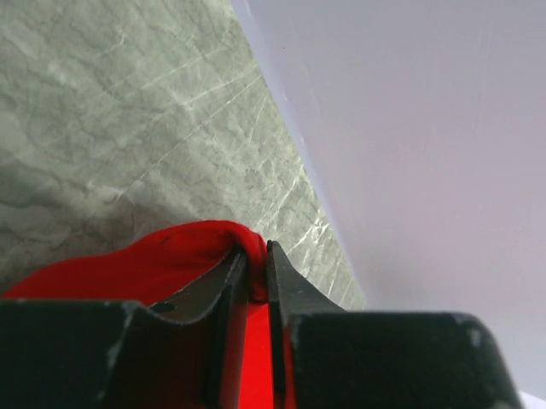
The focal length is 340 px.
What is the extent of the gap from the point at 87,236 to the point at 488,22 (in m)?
0.196

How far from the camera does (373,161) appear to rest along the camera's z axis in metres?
0.265

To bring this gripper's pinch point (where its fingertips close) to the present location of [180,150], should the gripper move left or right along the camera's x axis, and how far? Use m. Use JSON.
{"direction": "left", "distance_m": 0.041}

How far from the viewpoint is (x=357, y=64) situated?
0.193m

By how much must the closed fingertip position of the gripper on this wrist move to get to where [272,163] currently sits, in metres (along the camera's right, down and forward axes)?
(0.006, -0.050, 0.102)

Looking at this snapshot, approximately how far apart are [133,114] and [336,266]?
13.66 inches

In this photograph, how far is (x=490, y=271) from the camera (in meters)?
0.334

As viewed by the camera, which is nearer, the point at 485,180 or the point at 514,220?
the point at 485,180

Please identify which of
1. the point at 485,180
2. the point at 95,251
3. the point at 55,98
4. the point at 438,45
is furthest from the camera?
the point at 485,180

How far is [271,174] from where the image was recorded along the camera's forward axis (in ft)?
0.831

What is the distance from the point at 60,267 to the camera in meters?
0.127

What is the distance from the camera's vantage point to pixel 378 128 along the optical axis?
23.0 cm

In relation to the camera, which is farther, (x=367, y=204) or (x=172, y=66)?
(x=367, y=204)

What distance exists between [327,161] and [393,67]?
11.6 cm

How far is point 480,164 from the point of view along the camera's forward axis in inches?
8.58

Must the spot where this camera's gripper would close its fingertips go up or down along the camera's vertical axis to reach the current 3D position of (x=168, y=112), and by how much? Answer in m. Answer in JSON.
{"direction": "up", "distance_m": 0.063}

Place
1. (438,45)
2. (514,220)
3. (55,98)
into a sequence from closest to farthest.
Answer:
(55,98), (438,45), (514,220)

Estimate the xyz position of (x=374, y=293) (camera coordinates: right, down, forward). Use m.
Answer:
(0.178, 0.151, 0.578)

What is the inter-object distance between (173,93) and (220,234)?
0.073 metres

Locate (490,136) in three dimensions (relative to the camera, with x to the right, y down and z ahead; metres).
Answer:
(0.130, -0.042, 0.196)

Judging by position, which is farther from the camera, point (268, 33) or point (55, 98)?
point (268, 33)

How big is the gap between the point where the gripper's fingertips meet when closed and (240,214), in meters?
0.082

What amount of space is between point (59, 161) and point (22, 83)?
0.092 ft

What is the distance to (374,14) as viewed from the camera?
0.164 metres

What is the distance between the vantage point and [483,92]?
0.572ft

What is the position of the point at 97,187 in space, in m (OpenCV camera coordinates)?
(-0.072, -0.008, 0.138)
